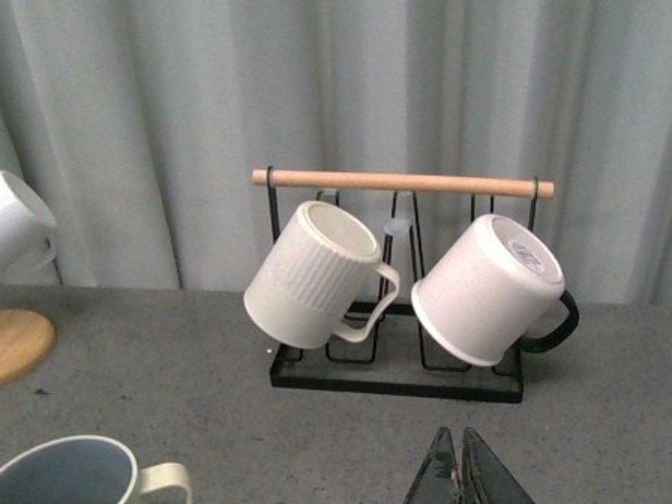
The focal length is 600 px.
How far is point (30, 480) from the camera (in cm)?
33.4
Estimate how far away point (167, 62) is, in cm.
55.9
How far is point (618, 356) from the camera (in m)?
0.581
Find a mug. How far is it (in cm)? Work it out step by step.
Pixel: (500, 278)
Opposite edges: (449, 351), (548, 251)
Span in the image = √((548 - 449)² + (351 - 251)²) = 141 px
Actual span ≈ 11.0 cm
Distance from the camera = focal length × actual span / span in the image = 600 × 11.0 / 141 = 46.8 cm
